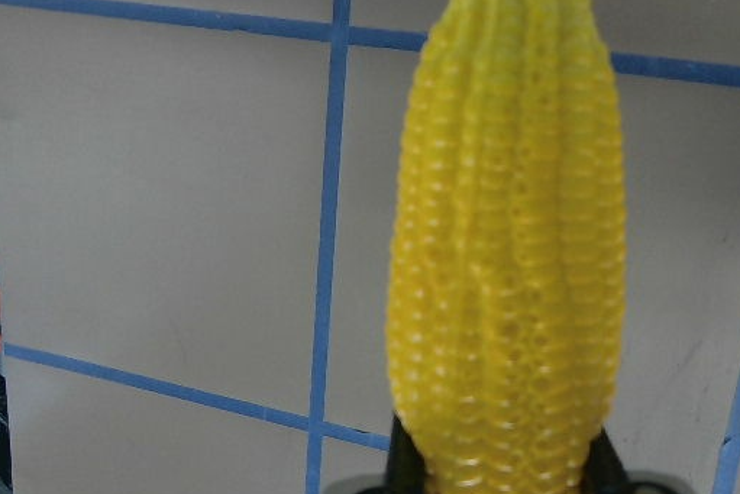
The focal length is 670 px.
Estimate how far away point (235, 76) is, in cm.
37.9
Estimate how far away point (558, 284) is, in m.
0.114
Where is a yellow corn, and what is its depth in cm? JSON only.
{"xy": [504, 296], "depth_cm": 11.3}
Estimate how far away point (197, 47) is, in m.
0.380
